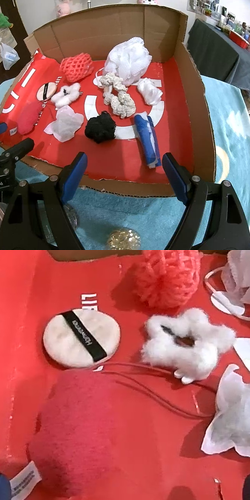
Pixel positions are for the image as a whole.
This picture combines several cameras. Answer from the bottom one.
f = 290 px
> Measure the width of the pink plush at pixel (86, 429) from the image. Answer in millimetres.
approximately 43mm
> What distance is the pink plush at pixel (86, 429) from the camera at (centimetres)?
approximately 14.0cm
